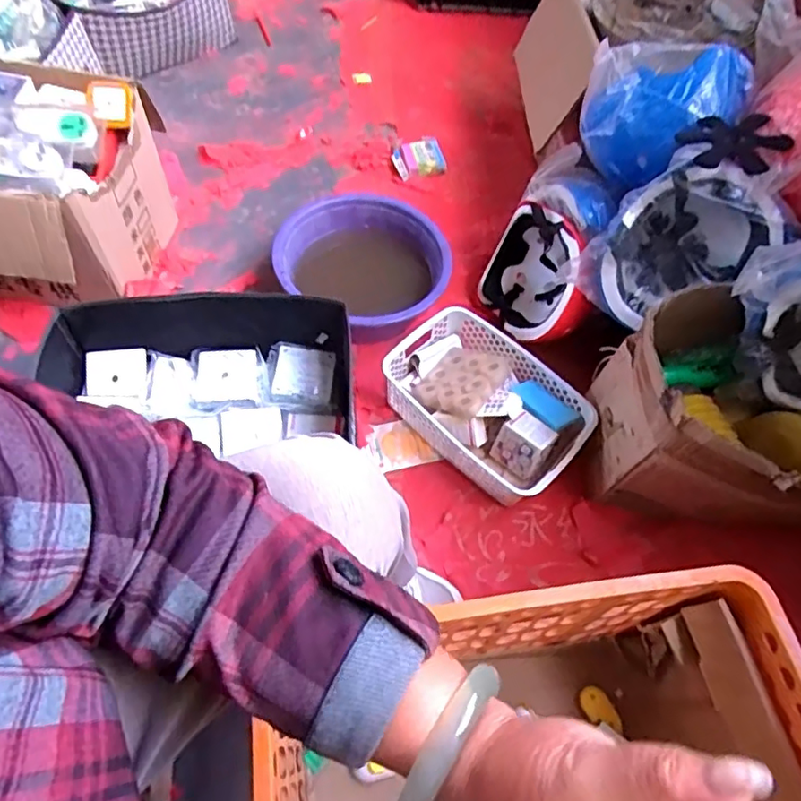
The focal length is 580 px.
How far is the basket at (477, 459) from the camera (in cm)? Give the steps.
Edge pixels: (402, 340), (563, 471)
True span ≈ 31.9 cm
Apparent span = √((563 − 402)² + (471 − 340)²) = 208 px
Distance = focal length × true span / apparent span = 580 × 31.9 / 208 = 89.0 cm
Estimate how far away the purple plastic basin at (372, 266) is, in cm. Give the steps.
Edge pixels: (272, 266), (452, 266)
True span ≈ 31.1 cm
Apparent span = 452 − 272 = 180 px
Distance = focal length × true span / apparent span = 580 × 31.1 / 180 = 100.2 cm
